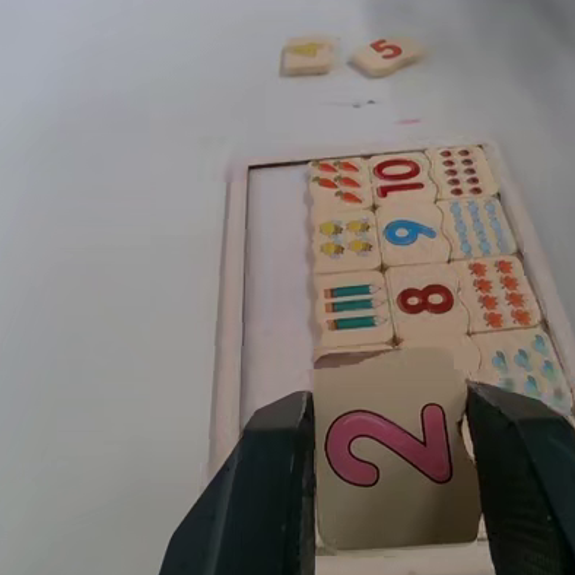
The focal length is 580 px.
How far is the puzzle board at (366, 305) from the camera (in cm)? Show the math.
Real span ≈ 13.0 cm
Edge pixels: (220, 301), (563, 312)
Span in pixels = √((563 − 220)² + (312 − 301)²) = 343 px
Distance = focal length × real span / span in pixels = 580 × 13.0 / 343 = 22.0 cm
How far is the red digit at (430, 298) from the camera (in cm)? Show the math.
Real span ≈ 2.1 cm
Edge pixels: (397, 298), (453, 298)
Span in pixels = 453 − 397 = 56 px
Distance = focal length × real span / span in pixels = 580 × 2.1 / 56 = 21.8 cm
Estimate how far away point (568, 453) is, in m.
0.073
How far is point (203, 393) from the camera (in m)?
0.202
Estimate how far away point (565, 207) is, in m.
0.250
